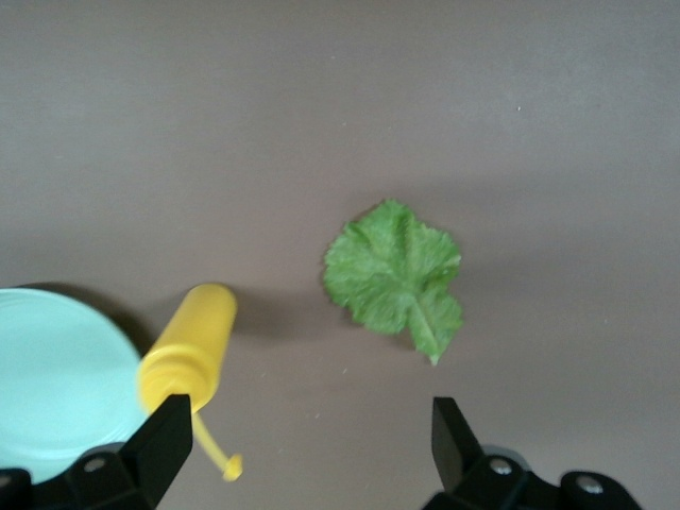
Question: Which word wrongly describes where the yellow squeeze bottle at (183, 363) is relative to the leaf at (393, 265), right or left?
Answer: Right

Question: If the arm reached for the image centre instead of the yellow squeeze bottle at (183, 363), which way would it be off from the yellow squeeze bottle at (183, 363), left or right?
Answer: Right

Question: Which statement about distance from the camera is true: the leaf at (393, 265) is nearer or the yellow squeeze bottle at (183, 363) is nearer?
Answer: The yellow squeeze bottle is nearer

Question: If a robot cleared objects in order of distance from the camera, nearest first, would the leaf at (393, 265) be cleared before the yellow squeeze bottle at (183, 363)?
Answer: No

